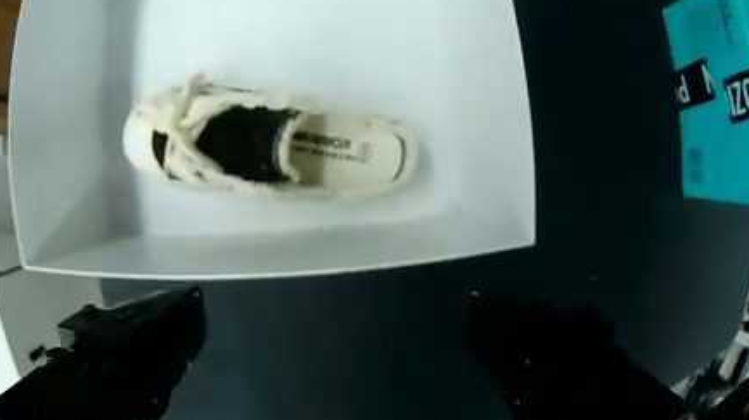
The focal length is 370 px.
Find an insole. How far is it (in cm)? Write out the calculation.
Position in the image: (345, 154)
Edges: (348, 116), (348, 189)
Size in pixels = 189 - 116 = 73 px
Actual size ≈ 6.3 cm
Depth = focal length × actual size / size in pixels = 370 × 6.3 / 73 = 31.9 cm
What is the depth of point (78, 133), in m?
0.296
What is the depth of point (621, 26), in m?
0.345
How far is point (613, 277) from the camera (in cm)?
34.8
